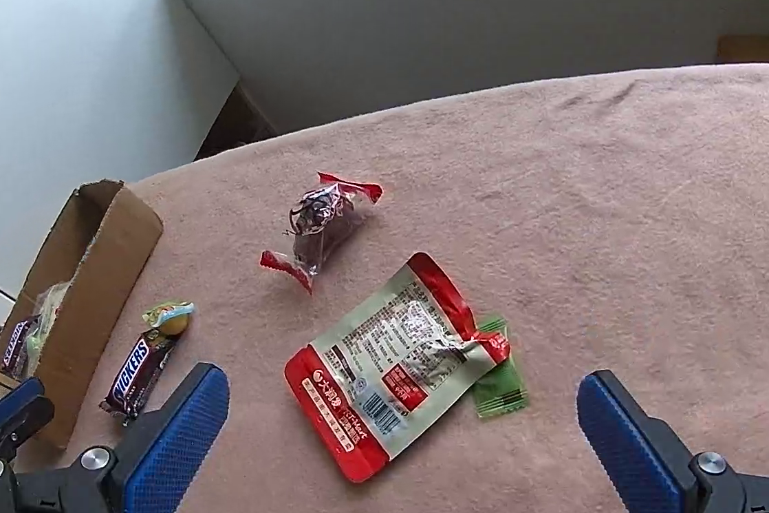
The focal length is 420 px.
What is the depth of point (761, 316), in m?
0.145
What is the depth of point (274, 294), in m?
0.268
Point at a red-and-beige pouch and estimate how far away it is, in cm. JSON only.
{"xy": [384, 374], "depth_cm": 19.2}
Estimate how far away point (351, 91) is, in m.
0.828
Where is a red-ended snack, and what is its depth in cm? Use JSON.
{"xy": [327, 213], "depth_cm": 24.9}
